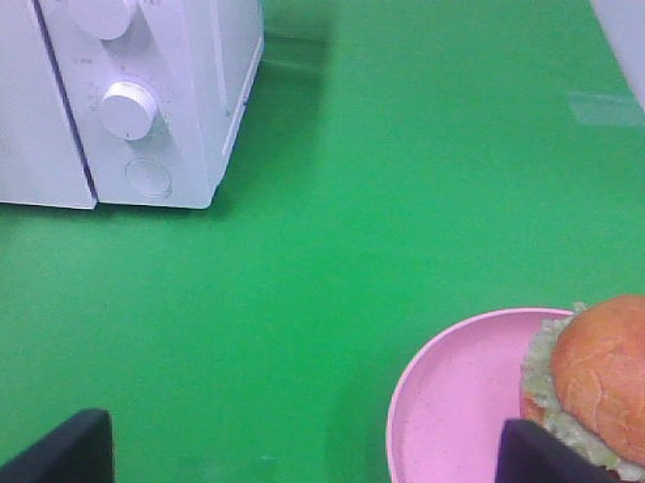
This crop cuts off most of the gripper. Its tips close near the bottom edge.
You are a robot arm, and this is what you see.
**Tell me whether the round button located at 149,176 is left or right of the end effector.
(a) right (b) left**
(b)

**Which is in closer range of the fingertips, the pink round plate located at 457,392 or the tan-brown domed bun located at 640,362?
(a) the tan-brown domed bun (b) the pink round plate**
(a)

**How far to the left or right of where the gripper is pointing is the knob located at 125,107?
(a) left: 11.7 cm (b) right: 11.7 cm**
(a)

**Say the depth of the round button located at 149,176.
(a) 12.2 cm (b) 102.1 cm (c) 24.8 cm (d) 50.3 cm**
(d)

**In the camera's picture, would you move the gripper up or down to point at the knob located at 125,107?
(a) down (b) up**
(b)

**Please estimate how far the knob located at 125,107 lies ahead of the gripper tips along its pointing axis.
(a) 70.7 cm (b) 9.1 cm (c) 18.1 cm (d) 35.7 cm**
(d)

